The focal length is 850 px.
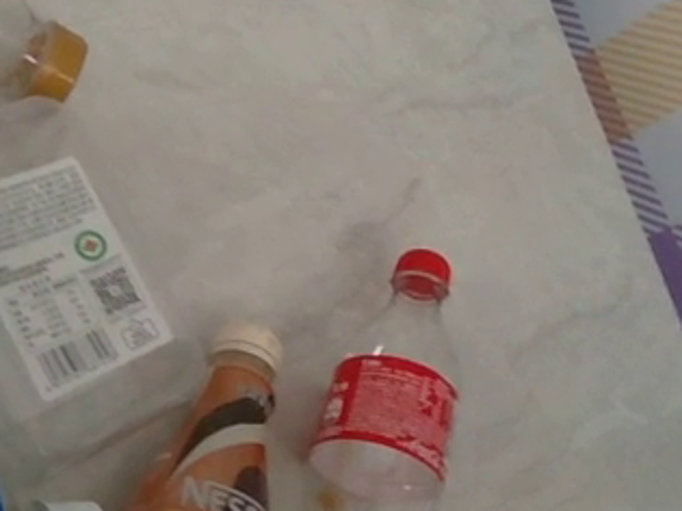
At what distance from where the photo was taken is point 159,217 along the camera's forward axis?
1.352ft

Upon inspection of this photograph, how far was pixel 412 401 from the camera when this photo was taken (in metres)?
0.39

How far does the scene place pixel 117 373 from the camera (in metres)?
0.31

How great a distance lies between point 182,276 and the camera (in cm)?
40.9

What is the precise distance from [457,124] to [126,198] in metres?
0.27

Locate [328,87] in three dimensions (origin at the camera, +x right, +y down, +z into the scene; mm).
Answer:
(-9, -103, 526)

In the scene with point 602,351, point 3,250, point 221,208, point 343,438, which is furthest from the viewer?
point 602,351

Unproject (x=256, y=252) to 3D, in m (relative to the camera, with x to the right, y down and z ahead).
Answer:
(-0.045, -0.002, 0.442)

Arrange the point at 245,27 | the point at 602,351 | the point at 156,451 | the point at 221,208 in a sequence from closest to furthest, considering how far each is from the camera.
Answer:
the point at 156,451, the point at 221,208, the point at 245,27, the point at 602,351

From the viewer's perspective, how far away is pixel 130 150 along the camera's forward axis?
417 mm

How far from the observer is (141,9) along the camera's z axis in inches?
17.96

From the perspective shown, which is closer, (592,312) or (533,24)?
(592,312)

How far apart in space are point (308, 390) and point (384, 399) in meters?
0.06

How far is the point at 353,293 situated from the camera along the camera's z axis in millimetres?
476

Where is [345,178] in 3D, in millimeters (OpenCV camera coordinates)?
(2, -45, 506)

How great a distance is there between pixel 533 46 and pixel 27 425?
1.783ft

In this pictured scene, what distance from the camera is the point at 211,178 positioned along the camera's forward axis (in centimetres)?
44.3

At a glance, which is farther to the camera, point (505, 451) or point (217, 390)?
point (505, 451)

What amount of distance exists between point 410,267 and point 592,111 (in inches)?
13.23

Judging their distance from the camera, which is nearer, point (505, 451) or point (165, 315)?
point (165, 315)

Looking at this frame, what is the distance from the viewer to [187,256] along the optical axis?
414 millimetres

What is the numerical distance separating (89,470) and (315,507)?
0.372 ft

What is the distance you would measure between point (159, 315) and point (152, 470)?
0.06 m
